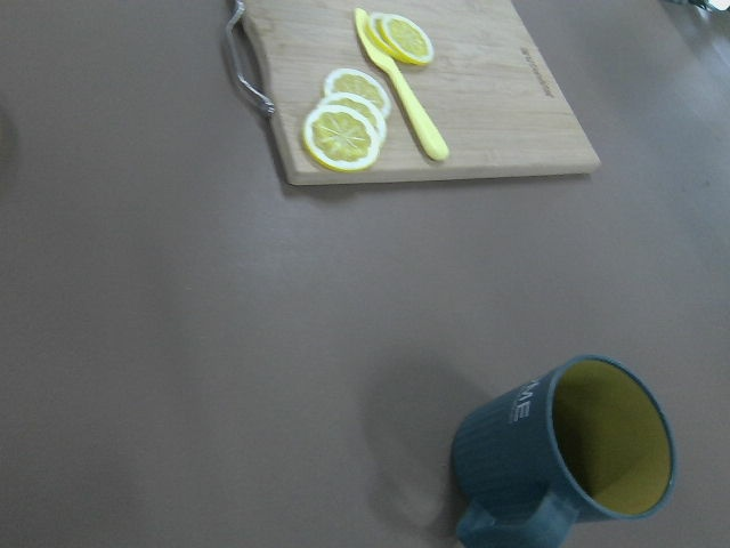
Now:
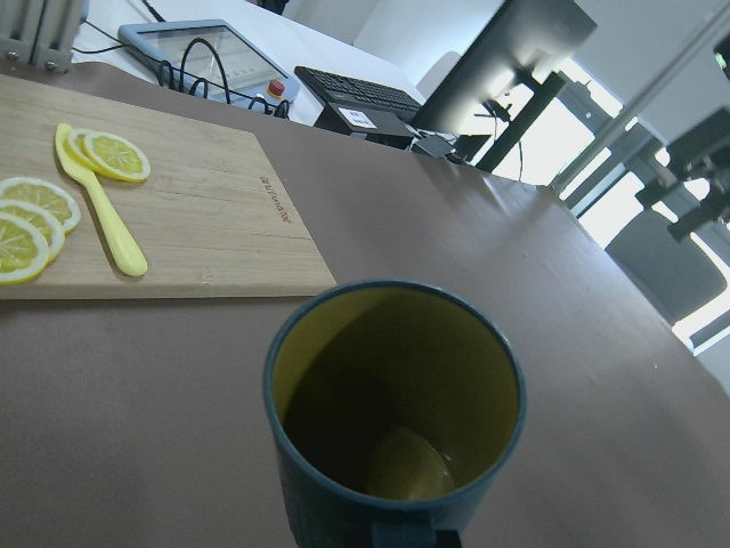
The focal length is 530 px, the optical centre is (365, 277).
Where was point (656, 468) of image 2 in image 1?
out of view
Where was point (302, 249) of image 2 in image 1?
[567, 126]
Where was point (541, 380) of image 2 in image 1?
out of view
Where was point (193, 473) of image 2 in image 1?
[500, 333]
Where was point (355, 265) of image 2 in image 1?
[611, 140]
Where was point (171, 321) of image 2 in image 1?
[465, 200]
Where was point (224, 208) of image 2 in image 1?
[495, 86]
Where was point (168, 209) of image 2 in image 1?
[451, 91]
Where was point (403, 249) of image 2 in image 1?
[656, 120]
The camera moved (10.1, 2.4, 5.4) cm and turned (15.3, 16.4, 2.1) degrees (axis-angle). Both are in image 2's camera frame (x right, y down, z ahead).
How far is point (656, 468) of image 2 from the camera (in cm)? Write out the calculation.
Same point in image 1: out of view, so can't triangulate
Depth by eye ~ 71.3 cm
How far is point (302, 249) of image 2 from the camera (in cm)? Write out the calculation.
Same point in image 1: (567, 126)
Lens distortion: small
Corrected for the turn = (567, 126) rotated by (-15.3, -16.4, -2.1) degrees = (399, 273)
Disparity in x = 399 - 302 = 97 px
Pixels from centre = 399 - 365 = 34 px
Depth = (focal length * move right - pixels from centre * move ahead) / disparity = (530 * 10.1 - 34 * 5.4) / 97 = (5353 - 183.6) / 97 = 5169.4 / 97 = 53.3 cm
